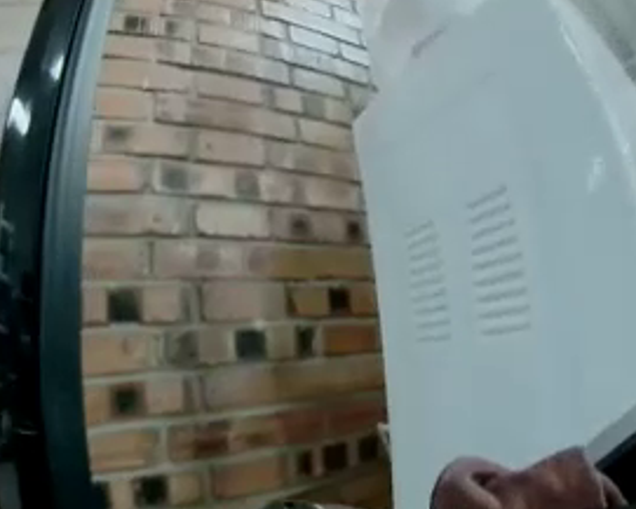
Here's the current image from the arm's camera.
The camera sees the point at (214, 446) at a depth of 40.4 centimeters.
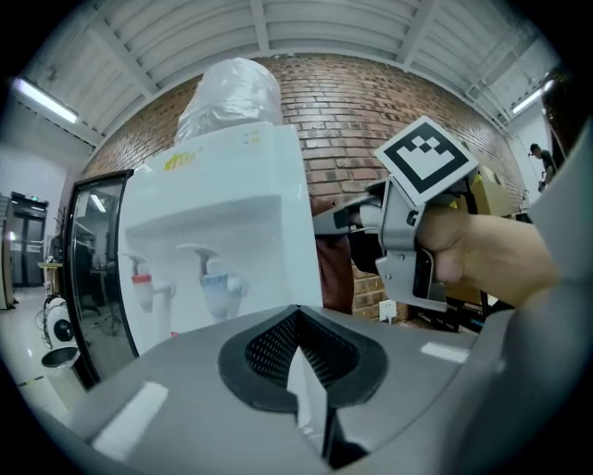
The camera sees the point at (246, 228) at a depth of 15.7 centimeters.
